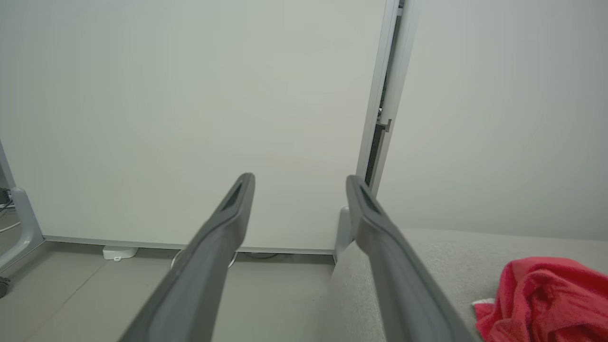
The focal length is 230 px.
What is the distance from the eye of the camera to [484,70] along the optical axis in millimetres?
544

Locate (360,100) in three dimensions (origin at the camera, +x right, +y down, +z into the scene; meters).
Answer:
(0.142, -0.169, 0.573)

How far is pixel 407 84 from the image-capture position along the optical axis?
0.560m

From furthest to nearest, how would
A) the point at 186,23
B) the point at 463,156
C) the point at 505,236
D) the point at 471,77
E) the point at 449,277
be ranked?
1. the point at 463,156
2. the point at 471,77
3. the point at 186,23
4. the point at 505,236
5. the point at 449,277

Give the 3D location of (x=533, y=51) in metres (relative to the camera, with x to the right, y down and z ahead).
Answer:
(0.554, -0.282, 0.524)

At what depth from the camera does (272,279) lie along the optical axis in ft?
2.353

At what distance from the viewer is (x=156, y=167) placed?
2.012 feet

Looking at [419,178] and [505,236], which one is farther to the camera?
[419,178]

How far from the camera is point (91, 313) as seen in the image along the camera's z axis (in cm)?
55.6

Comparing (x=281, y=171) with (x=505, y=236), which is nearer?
(x=505, y=236)

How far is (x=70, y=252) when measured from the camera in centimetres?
72.5

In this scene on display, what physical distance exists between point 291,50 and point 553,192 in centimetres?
88.5

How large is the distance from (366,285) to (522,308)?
0.174m

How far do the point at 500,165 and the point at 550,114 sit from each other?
17.7cm

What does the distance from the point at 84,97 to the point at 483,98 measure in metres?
0.980

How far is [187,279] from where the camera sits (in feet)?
0.199

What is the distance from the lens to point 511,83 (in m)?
0.555

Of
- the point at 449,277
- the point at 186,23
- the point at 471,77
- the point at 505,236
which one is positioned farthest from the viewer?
the point at 471,77

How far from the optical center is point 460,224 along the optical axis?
72.4 cm

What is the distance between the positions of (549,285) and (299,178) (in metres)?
0.516

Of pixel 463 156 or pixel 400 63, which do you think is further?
pixel 463 156

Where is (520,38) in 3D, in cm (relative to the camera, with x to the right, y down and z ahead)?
(51.0, -30.6, 51.4)

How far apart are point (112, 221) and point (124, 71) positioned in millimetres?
434
